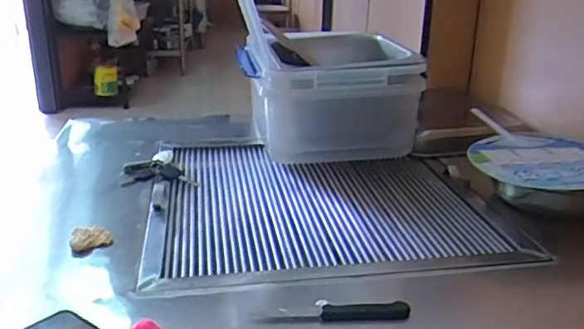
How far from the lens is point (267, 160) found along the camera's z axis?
110.1 cm

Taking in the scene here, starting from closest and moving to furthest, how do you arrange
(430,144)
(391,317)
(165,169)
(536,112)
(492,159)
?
1. (391,317)
2. (492,159)
3. (165,169)
4. (430,144)
5. (536,112)

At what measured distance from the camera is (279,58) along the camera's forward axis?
100.5 cm

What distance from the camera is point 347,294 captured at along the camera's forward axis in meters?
0.61

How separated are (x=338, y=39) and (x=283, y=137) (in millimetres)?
369

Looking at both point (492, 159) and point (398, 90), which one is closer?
point (492, 159)

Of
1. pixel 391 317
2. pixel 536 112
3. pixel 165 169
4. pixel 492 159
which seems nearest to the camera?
pixel 391 317

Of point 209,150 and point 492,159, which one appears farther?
point 209,150

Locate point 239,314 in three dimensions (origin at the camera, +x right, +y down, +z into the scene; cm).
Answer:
(-5.4, 15.4, 58.1)

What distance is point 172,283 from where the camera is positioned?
64.1cm

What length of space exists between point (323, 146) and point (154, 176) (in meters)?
0.30

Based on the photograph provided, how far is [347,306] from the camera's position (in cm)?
58.3

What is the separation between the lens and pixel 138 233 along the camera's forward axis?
0.75m

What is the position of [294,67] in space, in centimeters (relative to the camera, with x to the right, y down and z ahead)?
(0.5, -16.8, 98.0)

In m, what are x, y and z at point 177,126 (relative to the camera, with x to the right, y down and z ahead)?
(-0.270, -0.089, 1.324)

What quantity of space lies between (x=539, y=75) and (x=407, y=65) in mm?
375

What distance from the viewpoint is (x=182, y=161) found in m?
1.07

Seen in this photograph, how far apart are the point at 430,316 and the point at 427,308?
0.01 meters

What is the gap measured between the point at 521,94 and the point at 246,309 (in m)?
0.87

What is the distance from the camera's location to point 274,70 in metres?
0.97

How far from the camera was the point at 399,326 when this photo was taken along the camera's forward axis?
22.56 inches

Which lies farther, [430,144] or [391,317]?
[430,144]

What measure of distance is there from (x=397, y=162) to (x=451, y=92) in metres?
0.44
